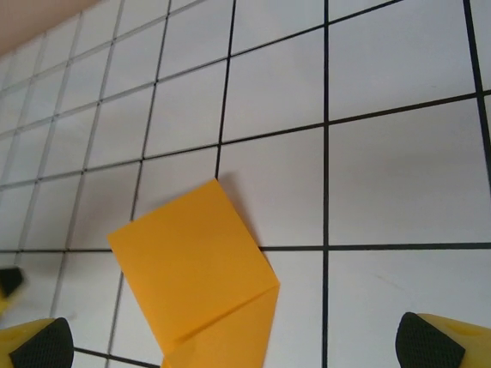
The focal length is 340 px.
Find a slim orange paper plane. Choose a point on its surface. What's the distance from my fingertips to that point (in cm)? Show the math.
Where the fingertips would meet: pixel (233, 334), depth ≈ 9.3 cm
Slim orange paper plane: pixel (204, 285), depth ≈ 26.1 cm
Ahead = object depth - fingertip depth = 26.1 - 9.3 = 16.8 cm
Right of the fingertips ≈ -1.9 cm
Down from the fingertips ≈ 2.4 cm
Distance = √(ahead² + right² + down²) = √(16.8² + (-1.9)² + 2.4²) = 17.1 cm
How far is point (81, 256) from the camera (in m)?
0.375
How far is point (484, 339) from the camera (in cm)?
7.3
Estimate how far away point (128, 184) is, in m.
0.369
